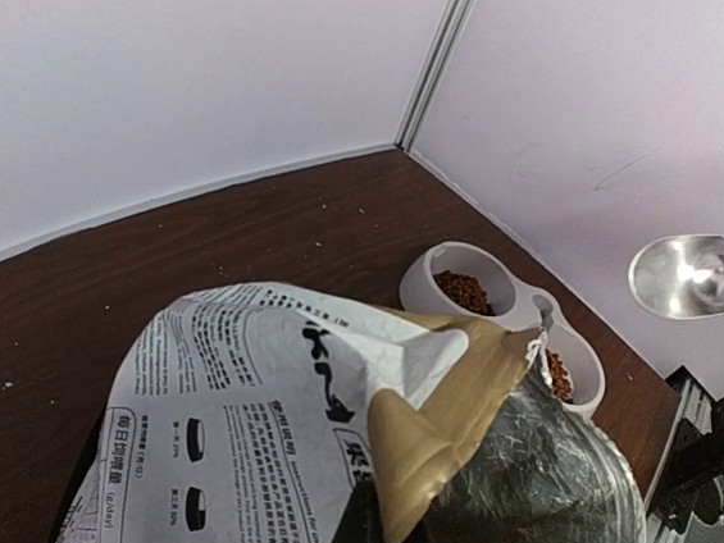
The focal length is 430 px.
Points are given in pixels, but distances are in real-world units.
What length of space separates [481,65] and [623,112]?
27.5cm

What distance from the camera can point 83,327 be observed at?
1.273 ft

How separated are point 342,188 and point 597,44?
485mm

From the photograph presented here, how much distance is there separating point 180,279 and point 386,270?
0.870ft

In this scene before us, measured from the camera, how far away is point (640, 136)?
0.56 m

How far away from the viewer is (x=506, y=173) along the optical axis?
75.6 centimetres

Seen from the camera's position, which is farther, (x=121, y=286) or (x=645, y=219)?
(x=645, y=219)

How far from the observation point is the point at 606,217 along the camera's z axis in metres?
0.64

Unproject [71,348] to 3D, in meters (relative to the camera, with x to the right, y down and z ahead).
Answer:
(-0.296, 0.077, 0.365)

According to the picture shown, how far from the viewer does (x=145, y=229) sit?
1.666ft

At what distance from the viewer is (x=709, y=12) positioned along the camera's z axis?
1.323ft

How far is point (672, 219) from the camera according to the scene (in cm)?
55.9

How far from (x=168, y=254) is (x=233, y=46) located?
0.911ft

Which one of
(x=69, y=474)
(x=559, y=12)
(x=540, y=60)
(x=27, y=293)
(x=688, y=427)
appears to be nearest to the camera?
(x=69, y=474)

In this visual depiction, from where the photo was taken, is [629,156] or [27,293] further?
[629,156]

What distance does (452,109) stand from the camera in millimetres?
790

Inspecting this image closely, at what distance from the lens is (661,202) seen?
564mm

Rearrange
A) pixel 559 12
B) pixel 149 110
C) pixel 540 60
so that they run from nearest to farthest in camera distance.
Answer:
1. pixel 149 110
2. pixel 559 12
3. pixel 540 60

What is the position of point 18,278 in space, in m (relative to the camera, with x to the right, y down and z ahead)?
(-0.403, 0.006, 0.396)

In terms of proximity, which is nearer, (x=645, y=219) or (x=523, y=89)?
(x=645, y=219)

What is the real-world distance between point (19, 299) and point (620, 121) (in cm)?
86.1

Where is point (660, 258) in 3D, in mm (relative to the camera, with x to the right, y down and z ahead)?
(205, -10, 248)

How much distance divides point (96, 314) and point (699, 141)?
0.83m
